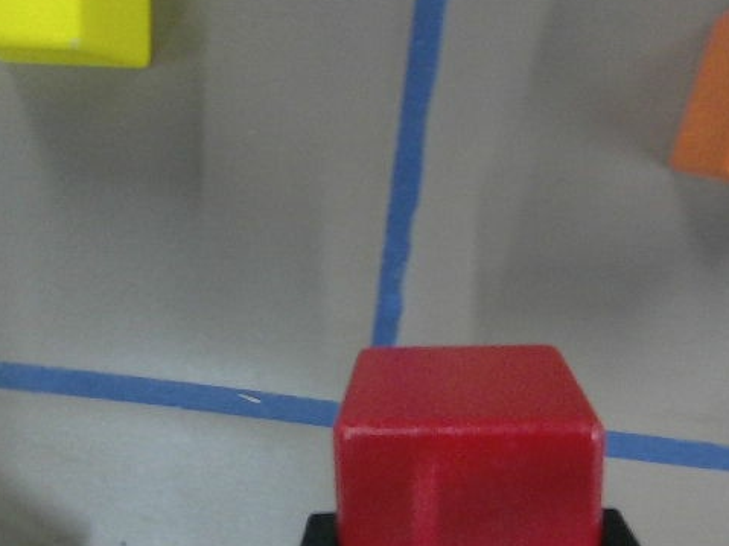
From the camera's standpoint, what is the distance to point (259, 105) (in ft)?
0.750

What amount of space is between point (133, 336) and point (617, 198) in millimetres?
169

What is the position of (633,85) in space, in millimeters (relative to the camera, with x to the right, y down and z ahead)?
(84, -59, 216)

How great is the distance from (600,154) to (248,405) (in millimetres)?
146

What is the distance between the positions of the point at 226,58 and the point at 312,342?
3.79 inches

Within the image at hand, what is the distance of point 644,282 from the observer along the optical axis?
0.748ft

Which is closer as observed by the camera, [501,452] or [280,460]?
[501,452]

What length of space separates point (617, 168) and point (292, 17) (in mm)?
113

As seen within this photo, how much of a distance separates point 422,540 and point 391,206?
125mm

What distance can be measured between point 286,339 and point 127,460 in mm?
74

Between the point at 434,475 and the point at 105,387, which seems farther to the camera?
the point at 105,387

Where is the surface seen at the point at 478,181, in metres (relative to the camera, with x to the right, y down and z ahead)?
(0.037, -0.030, 0.227)

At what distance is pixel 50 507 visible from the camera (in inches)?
10.37

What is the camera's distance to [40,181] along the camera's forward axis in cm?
24.0

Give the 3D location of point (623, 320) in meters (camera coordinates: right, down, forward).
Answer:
(0.087, 0.016, 0.231)

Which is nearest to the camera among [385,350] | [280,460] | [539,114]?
[385,350]

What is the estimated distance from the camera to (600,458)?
124 millimetres

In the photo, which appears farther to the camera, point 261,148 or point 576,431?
point 261,148

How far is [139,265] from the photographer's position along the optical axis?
24.3 cm

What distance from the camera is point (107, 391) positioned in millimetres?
253

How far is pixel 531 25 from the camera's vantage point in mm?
216

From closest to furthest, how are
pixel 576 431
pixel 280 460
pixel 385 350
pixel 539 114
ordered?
pixel 576 431 < pixel 385 350 < pixel 539 114 < pixel 280 460

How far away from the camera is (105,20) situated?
197mm
